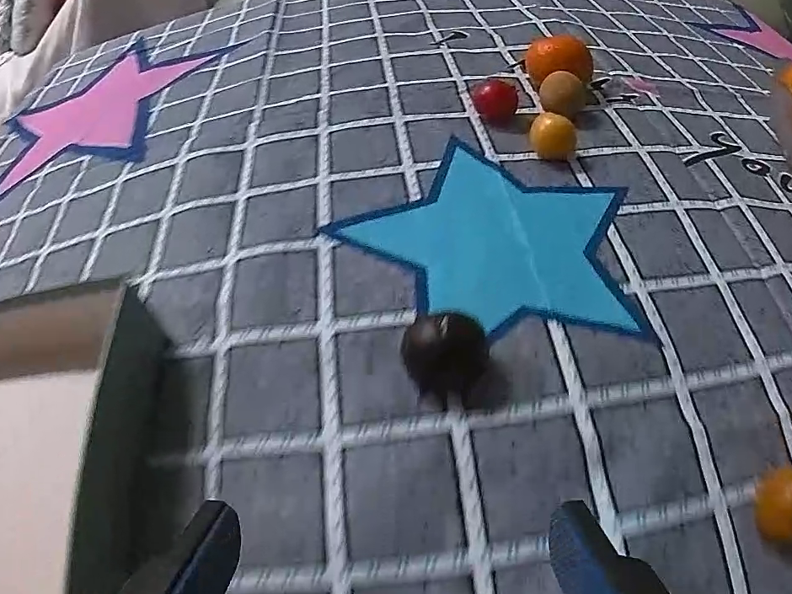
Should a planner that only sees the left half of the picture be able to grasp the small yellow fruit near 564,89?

no

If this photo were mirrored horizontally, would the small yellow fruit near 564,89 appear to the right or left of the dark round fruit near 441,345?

left

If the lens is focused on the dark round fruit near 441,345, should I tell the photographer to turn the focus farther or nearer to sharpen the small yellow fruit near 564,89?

farther

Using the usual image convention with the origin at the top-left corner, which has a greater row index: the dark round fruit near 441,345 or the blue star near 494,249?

the dark round fruit

